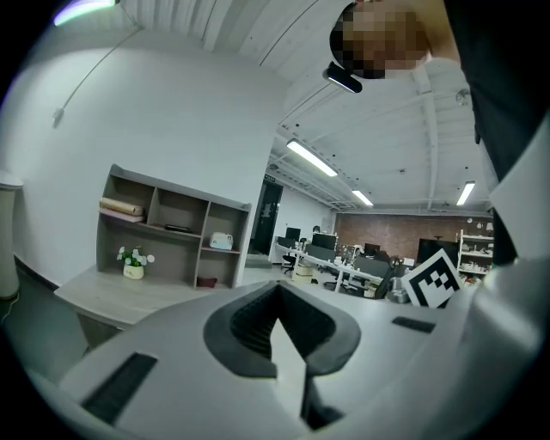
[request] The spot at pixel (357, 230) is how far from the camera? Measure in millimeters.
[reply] I'd estimate 4361 mm.
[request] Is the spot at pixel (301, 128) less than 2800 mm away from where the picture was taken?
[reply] Yes
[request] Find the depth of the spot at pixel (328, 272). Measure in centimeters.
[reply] Its depth is about 392.7 cm.
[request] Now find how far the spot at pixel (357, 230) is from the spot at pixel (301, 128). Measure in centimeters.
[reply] Around 411.7 cm.
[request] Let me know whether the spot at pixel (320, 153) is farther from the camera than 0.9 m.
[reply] Yes
